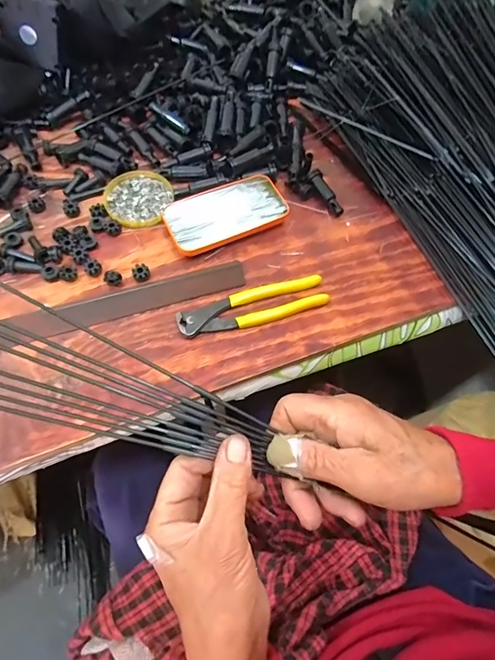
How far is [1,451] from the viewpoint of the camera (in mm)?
388

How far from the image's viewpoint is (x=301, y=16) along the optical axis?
2.179ft

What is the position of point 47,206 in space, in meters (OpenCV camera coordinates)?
(-0.250, -0.154, 0.523)

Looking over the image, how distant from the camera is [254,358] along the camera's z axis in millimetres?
437

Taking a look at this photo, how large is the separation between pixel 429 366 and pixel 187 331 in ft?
3.006

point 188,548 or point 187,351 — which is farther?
point 187,351

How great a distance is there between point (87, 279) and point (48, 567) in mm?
848

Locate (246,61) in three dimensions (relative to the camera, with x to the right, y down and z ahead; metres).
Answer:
(-0.002, -0.395, 0.616)

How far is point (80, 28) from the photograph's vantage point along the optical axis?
1.909ft

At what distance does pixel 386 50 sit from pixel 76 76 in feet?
1.463

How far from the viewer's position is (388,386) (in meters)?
1.250

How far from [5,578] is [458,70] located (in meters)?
1.350

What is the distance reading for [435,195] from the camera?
1.720 ft

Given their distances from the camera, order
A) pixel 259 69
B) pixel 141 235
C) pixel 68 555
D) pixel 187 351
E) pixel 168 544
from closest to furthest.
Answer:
pixel 168 544, pixel 187 351, pixel 141 235, pixel 259 69, pixel 68 555

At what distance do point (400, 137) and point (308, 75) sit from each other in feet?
0.574

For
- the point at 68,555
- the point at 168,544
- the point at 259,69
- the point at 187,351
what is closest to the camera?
the point at 168,544

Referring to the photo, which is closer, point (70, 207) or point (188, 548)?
point (188, 548)

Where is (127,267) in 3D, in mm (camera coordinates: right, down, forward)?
(-139, -73, 487)

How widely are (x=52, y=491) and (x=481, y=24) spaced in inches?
48.72

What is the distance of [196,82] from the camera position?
59.6cm

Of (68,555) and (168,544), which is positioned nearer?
(168,544)

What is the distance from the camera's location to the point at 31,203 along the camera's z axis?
0.512 m

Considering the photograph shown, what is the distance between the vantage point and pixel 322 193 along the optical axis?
535 millimetres
